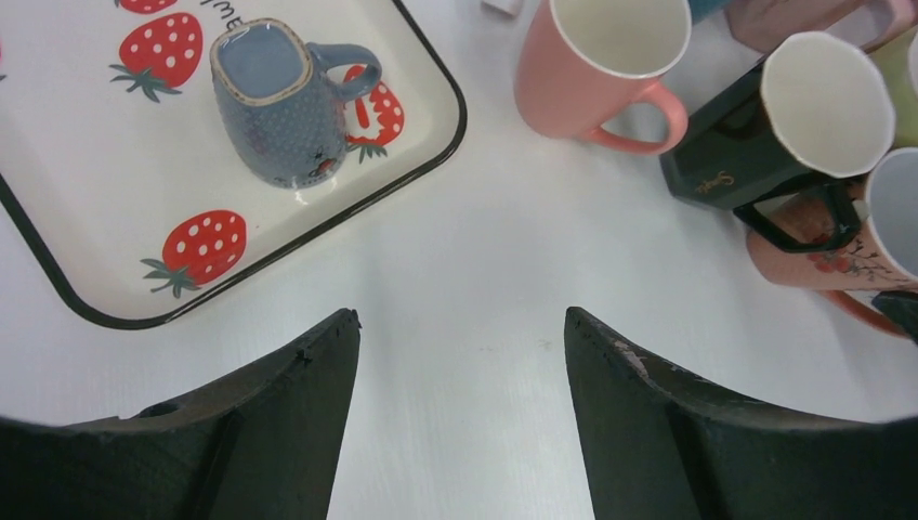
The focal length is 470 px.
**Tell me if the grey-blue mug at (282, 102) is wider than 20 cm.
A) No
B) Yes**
A

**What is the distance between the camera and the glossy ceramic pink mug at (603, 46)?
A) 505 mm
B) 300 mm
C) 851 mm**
B

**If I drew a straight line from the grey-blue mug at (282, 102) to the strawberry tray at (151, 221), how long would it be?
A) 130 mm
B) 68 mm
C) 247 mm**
A

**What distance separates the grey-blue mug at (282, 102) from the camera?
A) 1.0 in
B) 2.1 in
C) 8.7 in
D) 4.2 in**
C

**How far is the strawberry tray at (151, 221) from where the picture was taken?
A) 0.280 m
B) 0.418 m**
A

